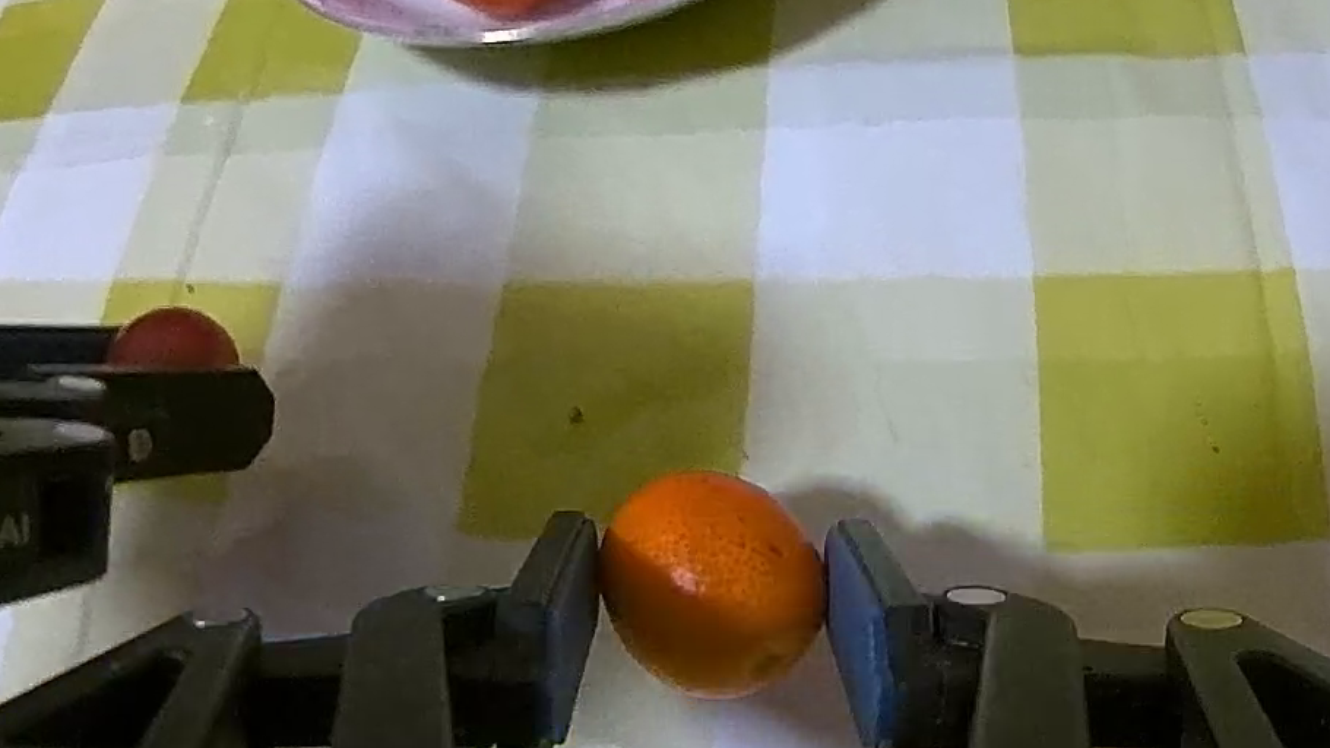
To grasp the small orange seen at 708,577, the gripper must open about 28 millimeters.
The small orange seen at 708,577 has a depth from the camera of 134 millimeters.
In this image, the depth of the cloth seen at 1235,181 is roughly 213 millimeters.
